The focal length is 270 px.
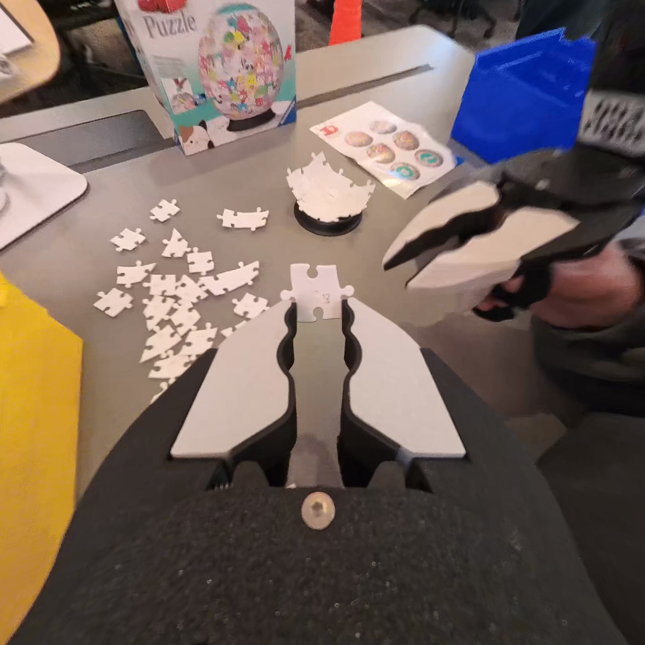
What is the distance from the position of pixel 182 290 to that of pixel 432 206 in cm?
25.7

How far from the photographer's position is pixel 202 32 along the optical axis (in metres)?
0.31

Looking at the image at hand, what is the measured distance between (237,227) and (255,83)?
0.710ft

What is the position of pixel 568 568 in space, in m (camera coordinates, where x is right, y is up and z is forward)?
(0.041, -0.041, 0.045)

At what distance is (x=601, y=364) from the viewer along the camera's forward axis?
0.732ft

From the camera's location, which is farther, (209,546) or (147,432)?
(147,432)

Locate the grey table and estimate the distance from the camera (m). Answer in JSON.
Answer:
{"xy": [436, 111], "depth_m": 0.491}

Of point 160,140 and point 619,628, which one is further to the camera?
point 160,140

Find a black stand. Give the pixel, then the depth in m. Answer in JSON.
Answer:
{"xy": [328, 227], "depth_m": 0.344}

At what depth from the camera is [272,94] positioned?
0.40 meters

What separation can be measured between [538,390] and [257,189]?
41.0cm

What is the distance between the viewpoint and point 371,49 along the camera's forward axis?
583 mm

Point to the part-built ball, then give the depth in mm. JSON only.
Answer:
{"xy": [328, 191], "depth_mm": 365}

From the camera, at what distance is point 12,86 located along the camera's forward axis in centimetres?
25.0

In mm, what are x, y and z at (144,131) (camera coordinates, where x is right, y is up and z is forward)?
(-273, 293, 415)

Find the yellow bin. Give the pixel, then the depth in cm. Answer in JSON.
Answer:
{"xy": [31, 401], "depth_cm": 18.5}

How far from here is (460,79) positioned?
0.55 metres

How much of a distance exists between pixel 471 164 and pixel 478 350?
0.32 metres

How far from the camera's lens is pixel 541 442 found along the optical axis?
0.25m

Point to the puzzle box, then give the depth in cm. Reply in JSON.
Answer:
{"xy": [223, 70], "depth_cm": 34.3}

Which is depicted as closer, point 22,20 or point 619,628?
point 619,628

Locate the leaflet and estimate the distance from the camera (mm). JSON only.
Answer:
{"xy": [384, 146], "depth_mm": 428}

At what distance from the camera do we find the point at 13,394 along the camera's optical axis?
0.17m
